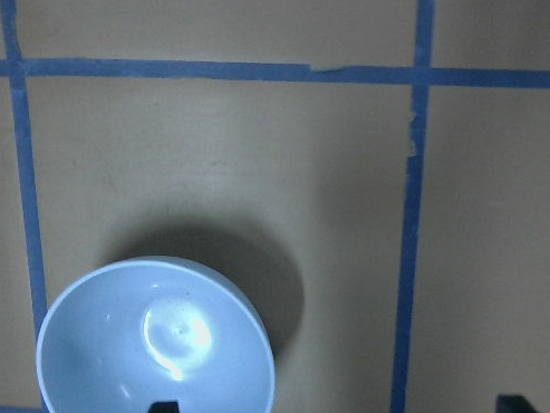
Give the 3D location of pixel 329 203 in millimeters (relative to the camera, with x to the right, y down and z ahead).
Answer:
(33, -2, 311)

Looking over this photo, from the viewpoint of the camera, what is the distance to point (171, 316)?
338mm

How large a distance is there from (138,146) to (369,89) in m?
0.138

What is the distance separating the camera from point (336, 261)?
32.1 centimetres

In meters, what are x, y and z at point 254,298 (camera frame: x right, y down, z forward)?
(-0.013, 0.059, 0.334)

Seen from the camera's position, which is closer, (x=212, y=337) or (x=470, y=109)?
(x=470, y=109)

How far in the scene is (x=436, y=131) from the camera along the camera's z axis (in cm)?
29.4

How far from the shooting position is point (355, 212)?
0.312 m

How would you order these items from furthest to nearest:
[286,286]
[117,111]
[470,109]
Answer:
1. [286,286]
2. [117,111]
3. [470,109]

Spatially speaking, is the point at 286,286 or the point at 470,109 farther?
the point at 286,286

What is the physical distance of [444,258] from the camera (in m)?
0.314

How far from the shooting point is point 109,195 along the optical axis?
32.4 cm

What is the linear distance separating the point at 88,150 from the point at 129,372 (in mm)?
146

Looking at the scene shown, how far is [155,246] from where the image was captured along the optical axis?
0.331m

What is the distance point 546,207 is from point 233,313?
199 mm

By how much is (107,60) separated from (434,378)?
283 mm

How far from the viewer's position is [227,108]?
0.302m

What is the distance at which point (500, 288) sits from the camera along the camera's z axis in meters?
0.316

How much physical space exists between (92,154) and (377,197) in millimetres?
172

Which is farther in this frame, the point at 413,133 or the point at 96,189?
the point at 96,189

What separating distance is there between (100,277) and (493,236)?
9.21 inches

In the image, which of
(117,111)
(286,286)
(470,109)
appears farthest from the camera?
(286,286)

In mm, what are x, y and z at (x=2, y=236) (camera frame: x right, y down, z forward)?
(-174, 19, 341)
